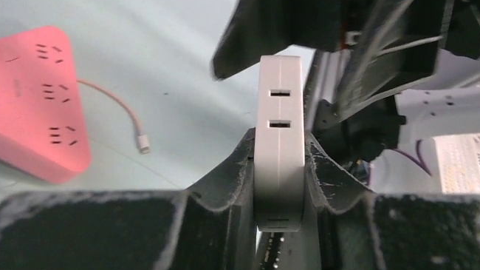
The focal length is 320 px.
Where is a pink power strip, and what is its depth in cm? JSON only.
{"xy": [27, 121], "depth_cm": 25.4}
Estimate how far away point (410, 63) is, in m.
0.18
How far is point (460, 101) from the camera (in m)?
0.41
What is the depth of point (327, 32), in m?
0.22
